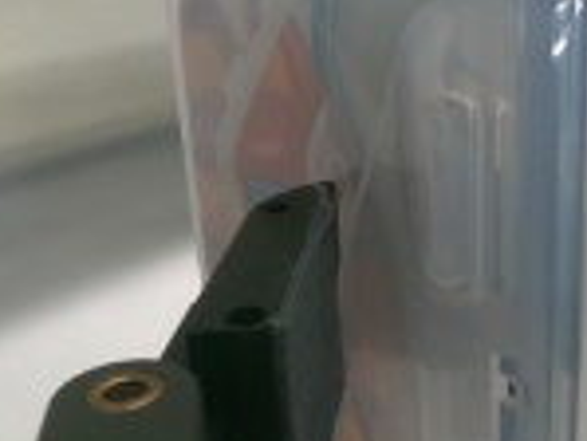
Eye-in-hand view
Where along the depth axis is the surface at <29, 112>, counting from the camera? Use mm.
284 mm
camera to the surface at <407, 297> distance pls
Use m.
0.123 m
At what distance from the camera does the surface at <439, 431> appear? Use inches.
5.0 in
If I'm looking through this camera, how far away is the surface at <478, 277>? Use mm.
110 mm
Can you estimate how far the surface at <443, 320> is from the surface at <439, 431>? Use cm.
1.9 cm
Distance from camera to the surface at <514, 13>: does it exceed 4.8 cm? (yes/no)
Yes
